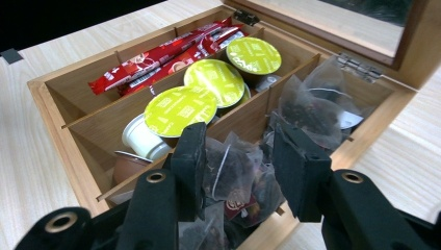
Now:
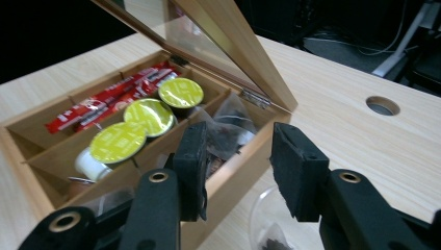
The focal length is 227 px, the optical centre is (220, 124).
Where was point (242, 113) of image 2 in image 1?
[339, 86]
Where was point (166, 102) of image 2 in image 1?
[236, 65]
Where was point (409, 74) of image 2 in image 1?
out of view
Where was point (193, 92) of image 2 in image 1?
[269, 55]
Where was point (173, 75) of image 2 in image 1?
[239, 35]
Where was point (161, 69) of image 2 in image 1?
[224, 27]
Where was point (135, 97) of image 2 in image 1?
[195, 57]
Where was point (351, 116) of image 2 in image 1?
out of view
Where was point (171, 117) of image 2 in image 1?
[242, 85]
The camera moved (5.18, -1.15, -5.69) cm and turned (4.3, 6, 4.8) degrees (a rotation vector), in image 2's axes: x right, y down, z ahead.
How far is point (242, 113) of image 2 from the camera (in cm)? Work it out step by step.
Same point in image 1: (339, 86)
Lens distortion: small
Corrected for the turn = (339, 86) rotated by (-4.3, -6, -4.8) degrees = (306, 96)
Parallax in x = 306 - 242 = 64 px
Pixels from centre = 306 - 220 = 86 px
Depth = (focal length * move right - pixels from centre * move ahead) / parallax = (227 * 5.18 - 86 * (-5.69)) / 64 = (1175.86 - (-489.34)) / 64 = 1665.2 / 64 = 26.0 cm
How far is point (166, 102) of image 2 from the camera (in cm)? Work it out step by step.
Same point in image 1: (236, 65)
Lens distortion: small
Corrected for the turn = (236, 65) rotated by (-4.3, -6, -4.8) degrees = (208, 83)
Parallax in x = 208 - 166 = 42 px
Pixels from centre = 208 - 220 = -12 px
Depth = (focal length * move right - pixels from centre * move ahead) / parallax = (227 * 5.18 - (-12) * (-5.69)) / 42 = (1175.86 - 68.28) / 42 = 1107.58 / 42 = 26.4 cm
